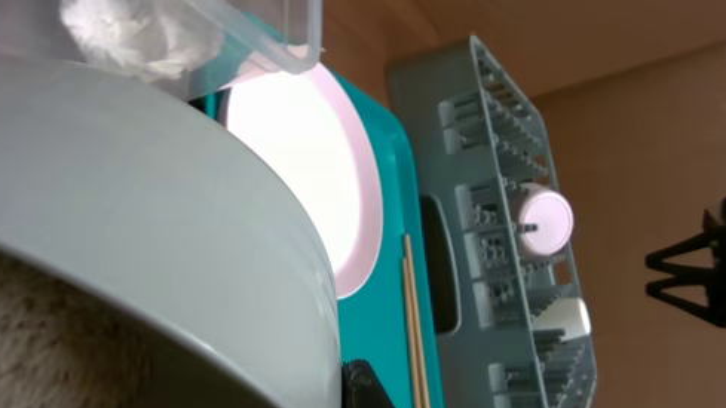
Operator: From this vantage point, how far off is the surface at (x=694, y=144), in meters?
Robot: Approximately 0.980 meters
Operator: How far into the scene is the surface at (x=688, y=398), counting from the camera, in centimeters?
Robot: Approximately 93.0 centimeters
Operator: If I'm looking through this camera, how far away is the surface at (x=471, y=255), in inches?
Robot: Approximately 20.4 inches
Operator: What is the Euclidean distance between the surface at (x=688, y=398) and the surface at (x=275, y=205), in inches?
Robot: Approximately 43.7 inches
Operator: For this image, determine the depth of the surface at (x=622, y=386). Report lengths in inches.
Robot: Approximately 38.7 inches
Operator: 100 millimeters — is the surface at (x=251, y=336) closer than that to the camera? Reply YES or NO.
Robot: YES
